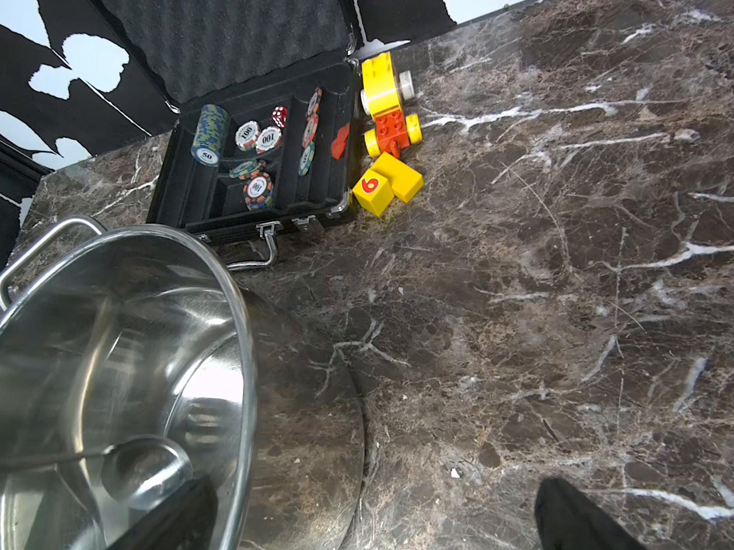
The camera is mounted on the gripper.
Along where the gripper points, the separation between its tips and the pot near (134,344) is 7.5 in.
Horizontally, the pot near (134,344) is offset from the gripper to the left.
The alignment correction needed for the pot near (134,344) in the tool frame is 8.6 in to the left and 3.2 in down.
